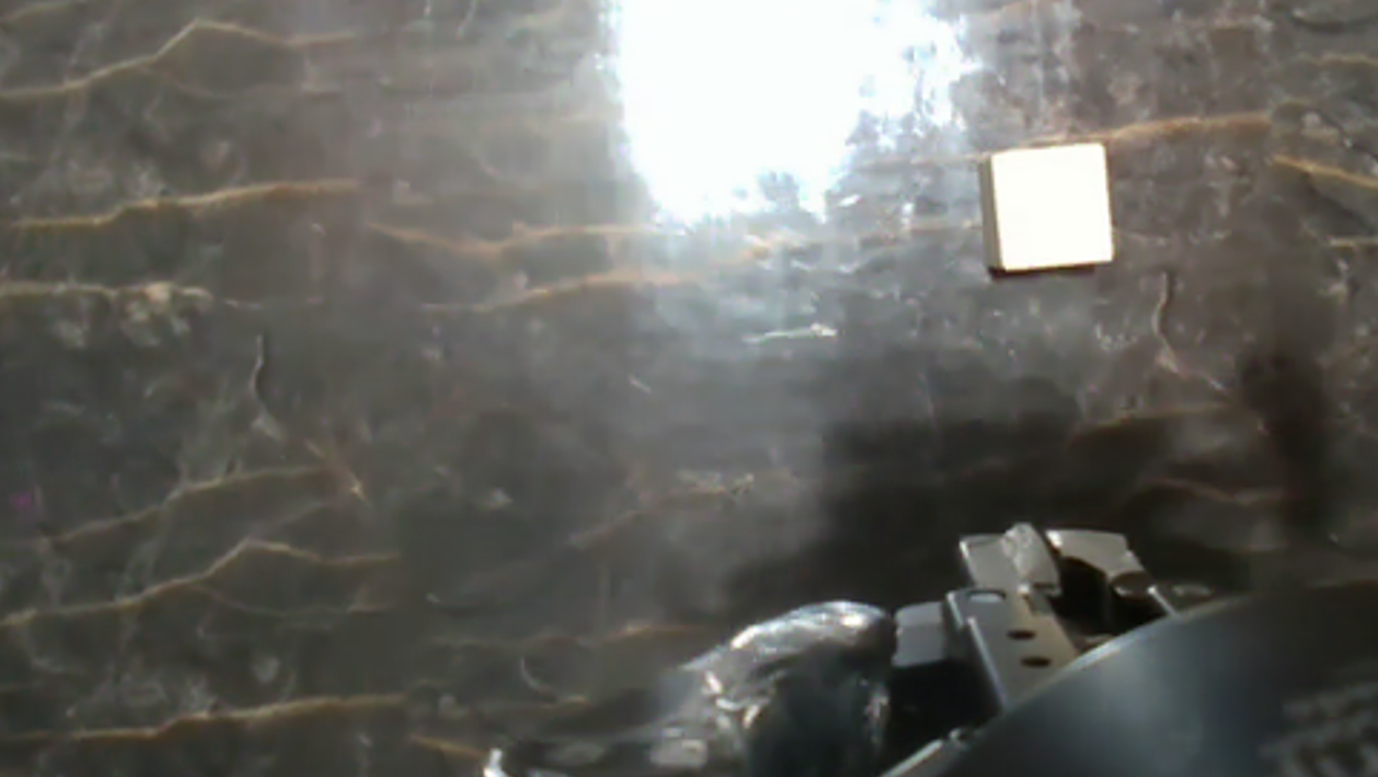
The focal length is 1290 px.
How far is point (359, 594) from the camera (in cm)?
37.3
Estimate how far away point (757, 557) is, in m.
0.37
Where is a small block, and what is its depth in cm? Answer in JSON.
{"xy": [1044, 184], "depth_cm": 34.0}
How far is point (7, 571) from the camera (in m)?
0.37
